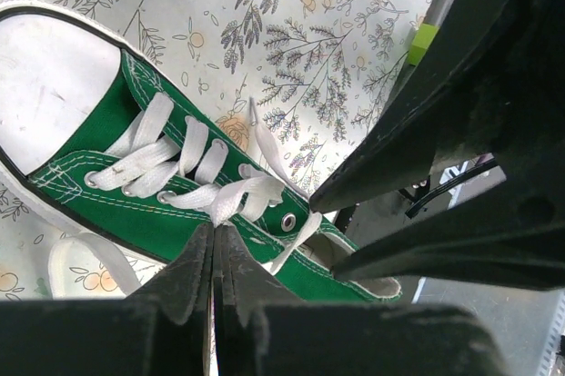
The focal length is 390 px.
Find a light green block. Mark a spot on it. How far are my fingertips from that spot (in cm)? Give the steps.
Where the fingertips would meet: pixel (219, 234), depth ≈ 14.9 cm
Light green block: pixel (422, 31), depth ≈ 34.0 cm
Forward = object depth − fingertip depth = 34.0 − 14.9 = 19.1 cm
Right of the fingertips ≈ 17.5 cm
Down from the fingertips ≈ -15.3 cm
Straight-line distance = √(forward² + right² + down²) = √(19.1² + 17.5² + (-15.3)²) = 30.1 cm
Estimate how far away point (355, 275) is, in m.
0.149
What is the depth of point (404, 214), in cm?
35.5
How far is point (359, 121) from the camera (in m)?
0.321
